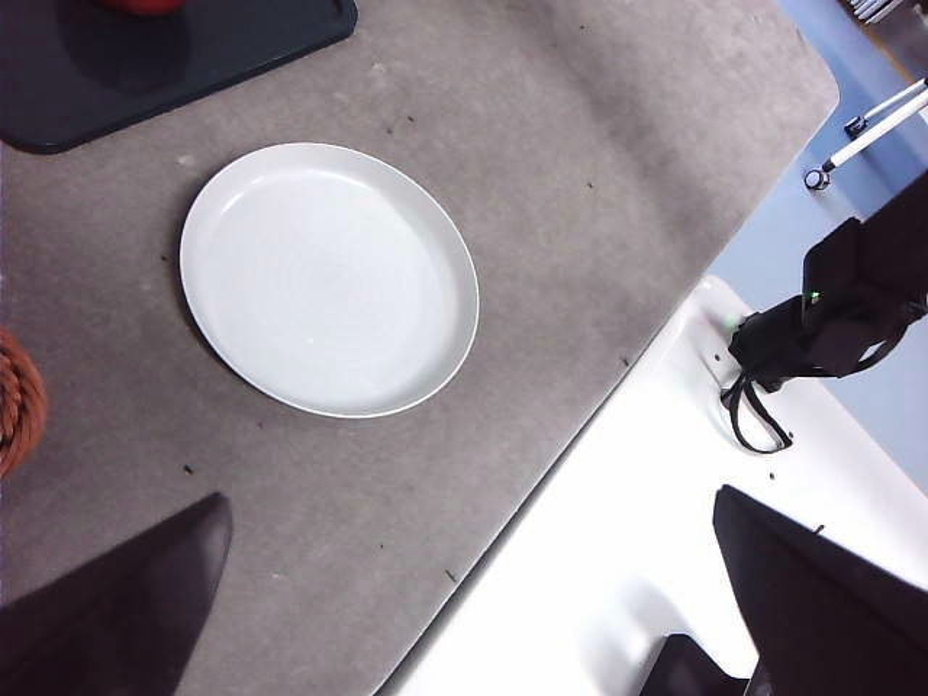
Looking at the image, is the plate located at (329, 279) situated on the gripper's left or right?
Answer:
left
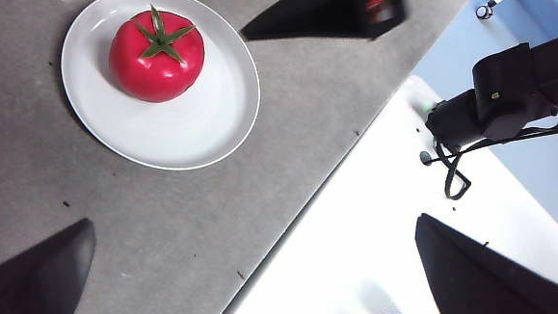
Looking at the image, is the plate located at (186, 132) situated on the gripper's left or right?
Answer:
left
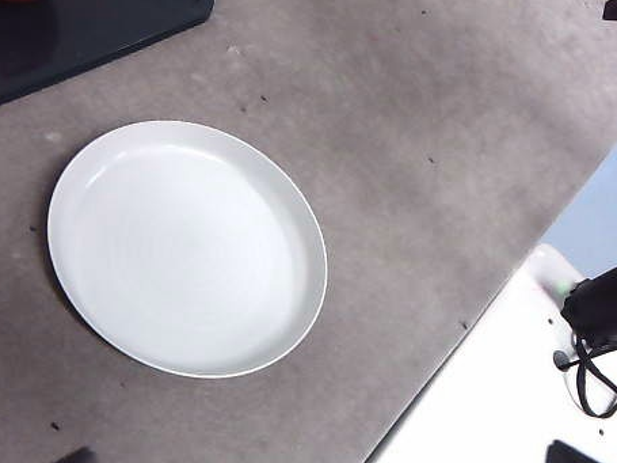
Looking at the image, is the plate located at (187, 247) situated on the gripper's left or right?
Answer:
left
